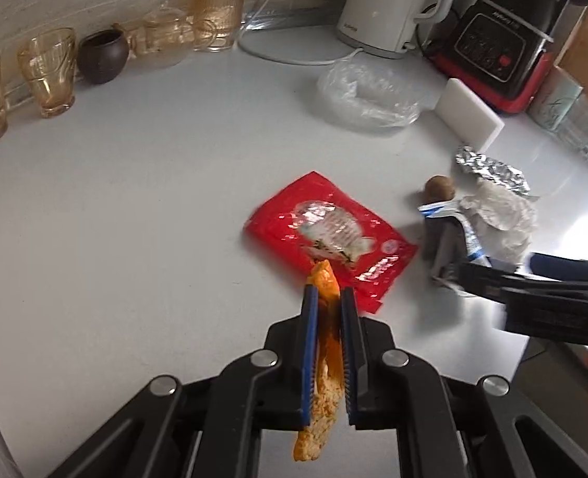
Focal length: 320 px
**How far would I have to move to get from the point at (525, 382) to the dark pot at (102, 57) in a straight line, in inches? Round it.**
27 inches

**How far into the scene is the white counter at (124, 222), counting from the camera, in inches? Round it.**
9 inches

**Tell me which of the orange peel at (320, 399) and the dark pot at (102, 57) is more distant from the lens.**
the dark pot

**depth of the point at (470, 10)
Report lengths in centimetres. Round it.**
42 centimetres

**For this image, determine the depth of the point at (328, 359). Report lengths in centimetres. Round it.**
11 centimetres

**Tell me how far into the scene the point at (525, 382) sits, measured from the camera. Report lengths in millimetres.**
314 millimetres

